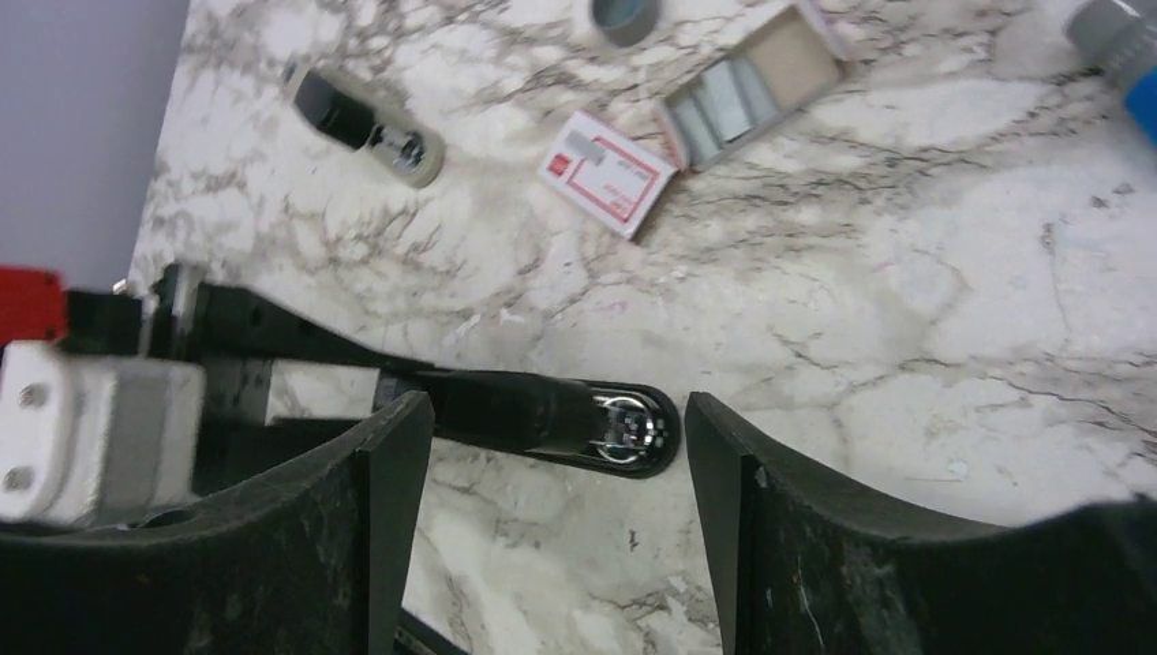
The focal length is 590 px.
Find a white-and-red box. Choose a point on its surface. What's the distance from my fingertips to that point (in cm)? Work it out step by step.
Where the fingertips would meet: pixel (561, 406), depth ≈ 14.9 cm
White-and-red box: pixel (605, 171), depth ≈ 28.1 cm
Ahead = object depth - fingertip depth = 28.1 - 14.9 = 13.2 cm
Right of the fingertips ≈ 1.6 cm
Down from the fingertips ≈ -9.5 cm
Total distance = sqrt(ahead^2 + right^2 + down^2) = sqrt(13.2^2 + 1.6^2 + (-9.5)^2) = 16.3 cm
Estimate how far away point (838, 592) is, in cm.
6.3
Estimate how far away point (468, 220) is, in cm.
34.0
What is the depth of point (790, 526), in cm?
7.7
